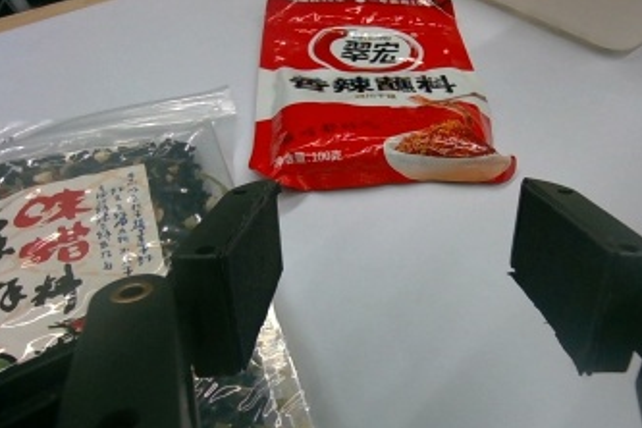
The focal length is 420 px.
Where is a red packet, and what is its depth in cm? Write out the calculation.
Position in the image: (373, 89)
Edge pixels: (257, 94), (482, 94)
Apparent size = 482 - 257 = 225 px
Real size ≈ 15.3 cm
Depth = focal length · real size / apparent size = 420 · 15.3 / 225 = 28.6 cm
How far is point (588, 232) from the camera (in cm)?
8.3
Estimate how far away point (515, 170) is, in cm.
24.2
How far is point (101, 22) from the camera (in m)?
0.338
